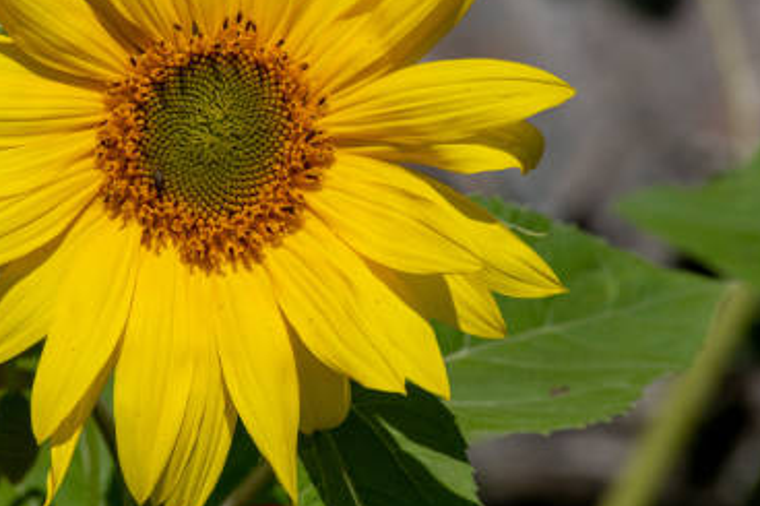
How far off is the green leaf at (x=577, y=337) from whoever took this picture? (Unit: cm) -> 46.2
Please compute the straight-line distance between the green leaf at (x=577, y=337) and the sunflower center disk at (x=211, y=147). (Unit: cm) -> 9.8
Next, the distance between the spot at pixel (x=300, y=191) and the spot at pixel (x=141, y=407). (Unit: cm) -> 6.7
How far does the camera sit from the sunflower center disk at (x=211, y=147)? (Unit: cm) -> 43.7
